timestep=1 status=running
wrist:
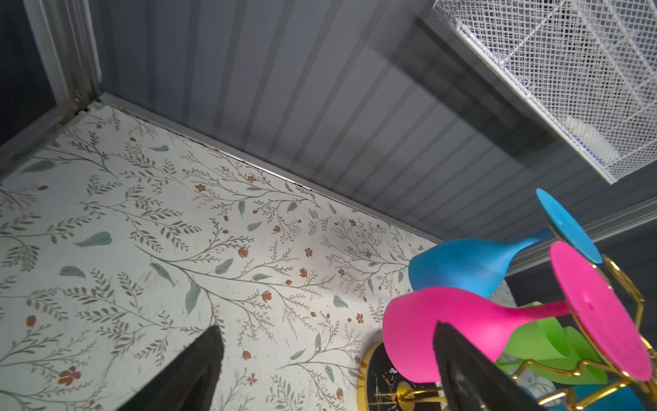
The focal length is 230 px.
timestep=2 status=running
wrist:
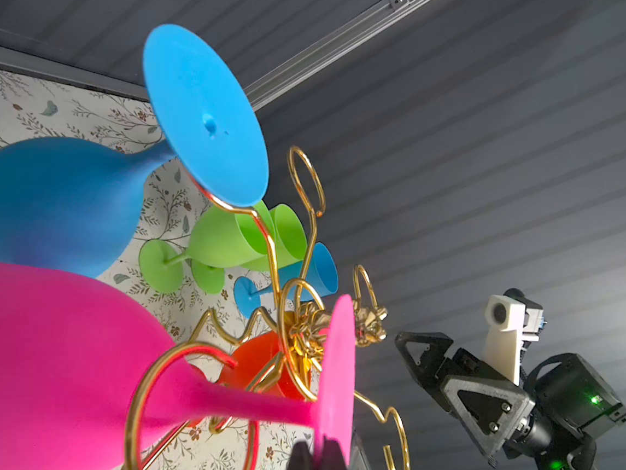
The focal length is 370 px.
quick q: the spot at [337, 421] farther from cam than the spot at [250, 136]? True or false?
false
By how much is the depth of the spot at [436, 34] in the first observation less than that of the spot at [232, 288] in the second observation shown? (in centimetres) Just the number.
30
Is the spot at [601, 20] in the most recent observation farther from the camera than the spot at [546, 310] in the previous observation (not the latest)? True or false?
true
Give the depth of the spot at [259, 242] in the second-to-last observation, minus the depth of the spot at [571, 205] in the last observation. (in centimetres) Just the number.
-29
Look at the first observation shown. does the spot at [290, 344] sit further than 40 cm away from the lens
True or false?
false
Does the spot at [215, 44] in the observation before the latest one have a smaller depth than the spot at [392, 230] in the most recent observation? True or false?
true
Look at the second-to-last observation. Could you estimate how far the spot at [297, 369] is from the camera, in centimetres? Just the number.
32
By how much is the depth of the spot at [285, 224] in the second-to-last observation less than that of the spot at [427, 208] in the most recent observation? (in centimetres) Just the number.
32
